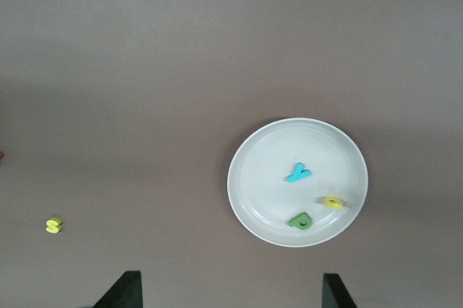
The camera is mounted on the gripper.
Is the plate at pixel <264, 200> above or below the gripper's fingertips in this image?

above

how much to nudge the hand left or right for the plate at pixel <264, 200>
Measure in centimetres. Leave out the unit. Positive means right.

2.8

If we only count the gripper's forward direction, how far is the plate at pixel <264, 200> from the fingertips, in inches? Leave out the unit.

11.8

